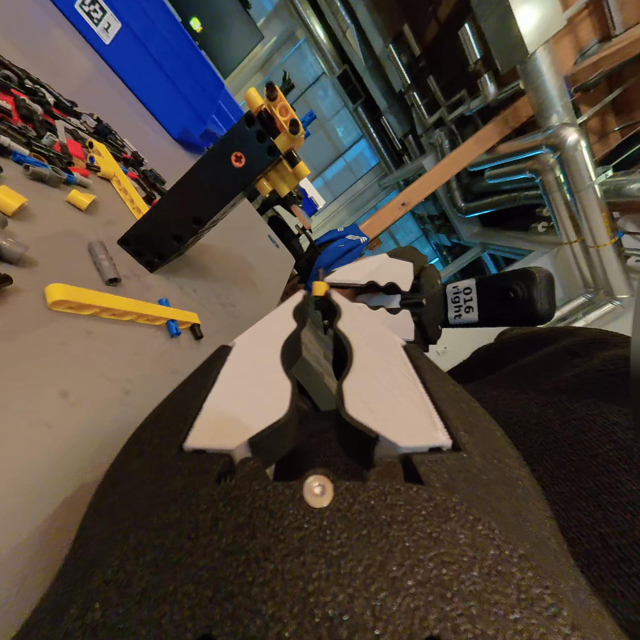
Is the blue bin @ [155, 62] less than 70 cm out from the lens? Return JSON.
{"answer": true}
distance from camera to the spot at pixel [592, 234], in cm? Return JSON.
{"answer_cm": 211.5}
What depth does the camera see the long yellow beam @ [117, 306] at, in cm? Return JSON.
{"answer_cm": 11.9}
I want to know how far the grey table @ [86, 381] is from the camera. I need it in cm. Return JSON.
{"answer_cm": 9.7}
